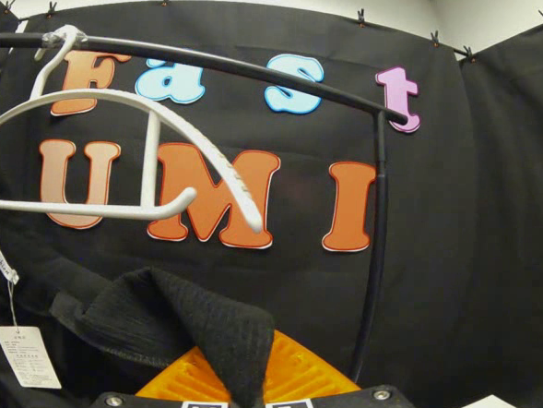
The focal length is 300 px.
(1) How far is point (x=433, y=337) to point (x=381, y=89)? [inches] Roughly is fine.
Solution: Approx. 42 in.
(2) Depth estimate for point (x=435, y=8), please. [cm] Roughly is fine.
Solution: Approx. 181 cm.
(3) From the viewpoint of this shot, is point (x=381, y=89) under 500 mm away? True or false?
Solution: False.
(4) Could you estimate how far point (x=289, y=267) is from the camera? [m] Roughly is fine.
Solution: Approx. 0.86 m.
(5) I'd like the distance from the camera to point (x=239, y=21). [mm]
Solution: Approx. 883 mm.
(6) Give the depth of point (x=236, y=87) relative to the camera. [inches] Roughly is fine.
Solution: Approx. 34 in.
